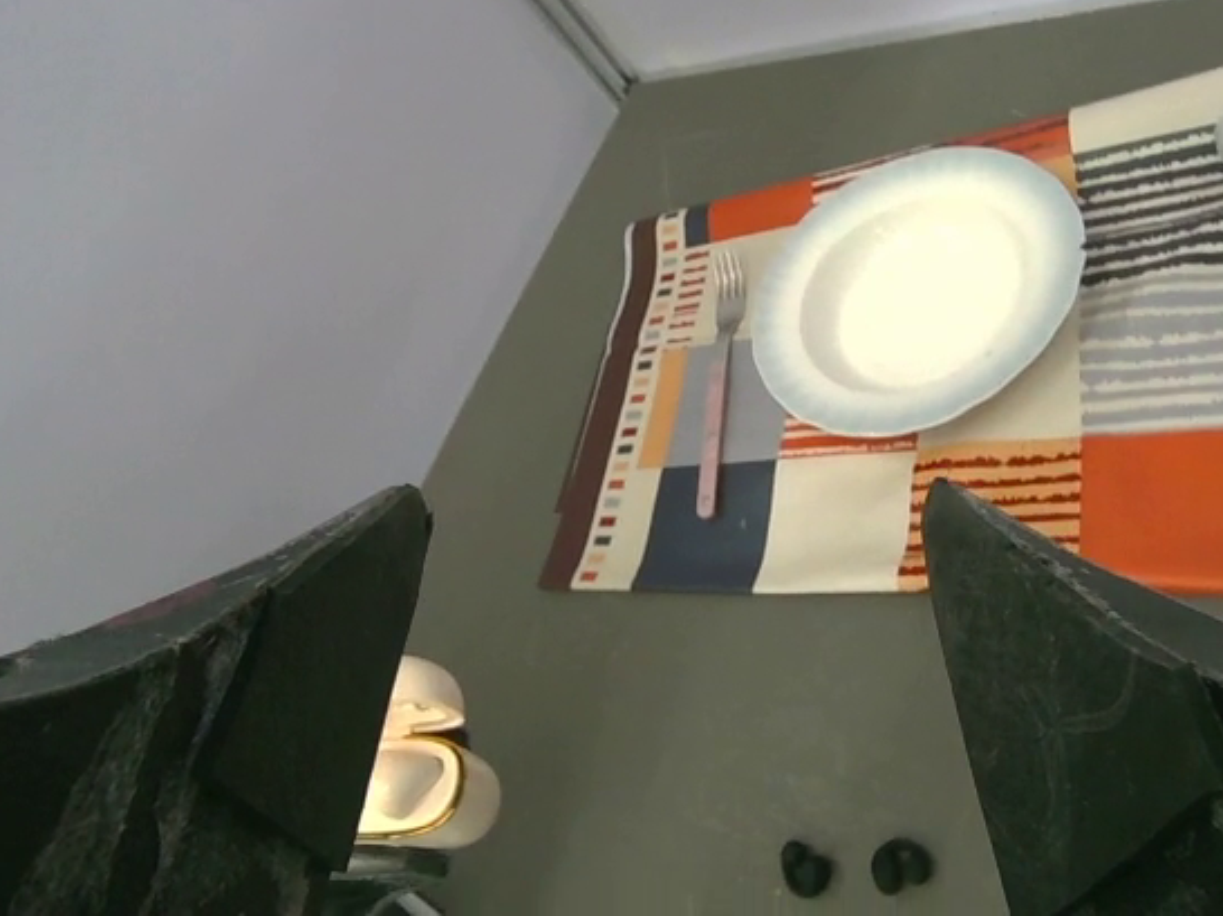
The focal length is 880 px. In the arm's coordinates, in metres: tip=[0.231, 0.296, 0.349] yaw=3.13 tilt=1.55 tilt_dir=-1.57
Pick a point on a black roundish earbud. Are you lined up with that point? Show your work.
Black roundish earbud: at (903, 865)
Spot straight below the gripper: (1091, 847)
Gap right in the picture ~ -0.084 m
Gap up in the picture ~ 0.002 m
Picture right, in the arm's axes = (cos(yaw), sin(yaw)) = (cos(3.13), sin(3.13)) = (-1.000, 0.012)
Picture up, in the arm's axes = (-sin(yaw), cos(yaw)) = (-0.012, -1.000)
Move = gap right * picture right + gap up * picture up = -0.084 * (-1.000, 0.012) + 0.002 * (-0.012, -1.000) = (0.084, -0.003) m
New position = tip + move = (0.231, 0.296) + (0.084, -0.003) = (0.315, 0.293) m
Length of the move = sqrt(0.084**2 + (-0.003)**2) = 0.084 m
Lined up (within 0.02 m)? 0.084 >= 0.02, so no
